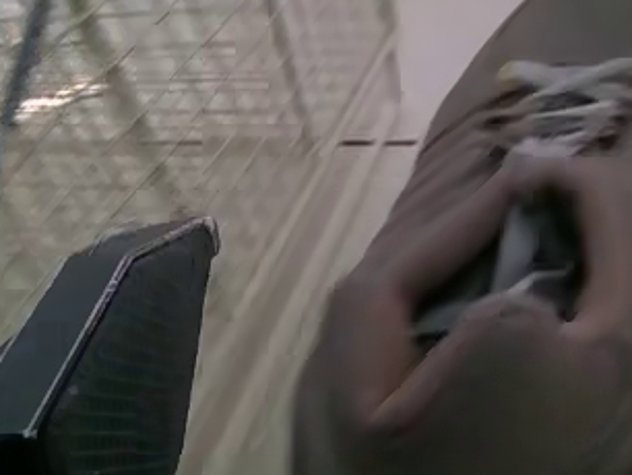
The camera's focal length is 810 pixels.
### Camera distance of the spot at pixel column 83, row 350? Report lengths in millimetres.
That's 70mm.

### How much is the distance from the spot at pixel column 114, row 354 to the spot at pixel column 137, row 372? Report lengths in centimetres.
Around 0.6cm.

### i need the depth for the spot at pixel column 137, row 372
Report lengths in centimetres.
7.9cm, roughly.

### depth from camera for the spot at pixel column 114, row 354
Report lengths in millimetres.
Close to 75mm.

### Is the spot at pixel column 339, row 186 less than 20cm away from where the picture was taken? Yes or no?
no

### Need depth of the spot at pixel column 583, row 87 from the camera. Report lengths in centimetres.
Its depth is about 18.3cm.

